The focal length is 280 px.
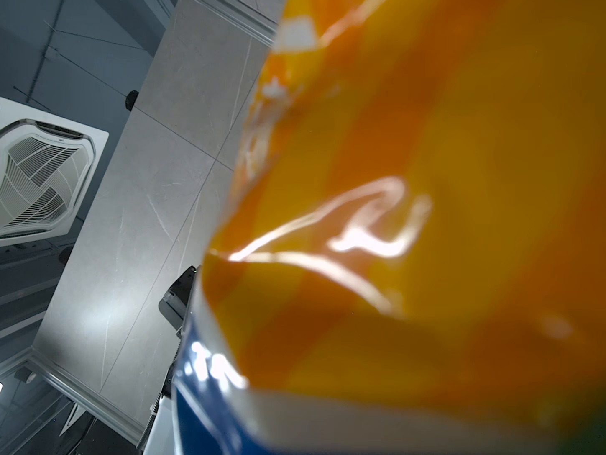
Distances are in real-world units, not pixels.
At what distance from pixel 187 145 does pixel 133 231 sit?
9.95 inches

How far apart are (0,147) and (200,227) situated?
1.56 meters

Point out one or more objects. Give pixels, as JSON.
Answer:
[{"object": "bag", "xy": [437, 243]}]

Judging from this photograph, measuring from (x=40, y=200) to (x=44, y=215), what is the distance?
0.14 meters

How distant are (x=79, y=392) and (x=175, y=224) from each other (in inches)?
21.24

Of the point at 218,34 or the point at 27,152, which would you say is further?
the point at 27,152

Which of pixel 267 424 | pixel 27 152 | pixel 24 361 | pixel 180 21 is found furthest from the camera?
pixel 27 152

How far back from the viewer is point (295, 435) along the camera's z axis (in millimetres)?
65

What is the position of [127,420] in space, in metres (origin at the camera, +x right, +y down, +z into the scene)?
(-0.500, 0.516, 0.719)

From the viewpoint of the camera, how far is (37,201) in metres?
1.62

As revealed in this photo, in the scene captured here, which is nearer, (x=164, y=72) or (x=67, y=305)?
(x=164, y=72)

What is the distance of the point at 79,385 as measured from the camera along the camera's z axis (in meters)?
0.70

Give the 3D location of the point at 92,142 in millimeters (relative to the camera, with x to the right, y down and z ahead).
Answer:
(-1572, -594, 1879)

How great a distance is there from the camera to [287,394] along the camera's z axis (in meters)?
0.07

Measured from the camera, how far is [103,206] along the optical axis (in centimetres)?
65.8

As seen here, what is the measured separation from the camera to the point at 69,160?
68.47 inches

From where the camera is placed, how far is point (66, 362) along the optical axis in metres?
0.70

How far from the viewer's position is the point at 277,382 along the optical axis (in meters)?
0.07
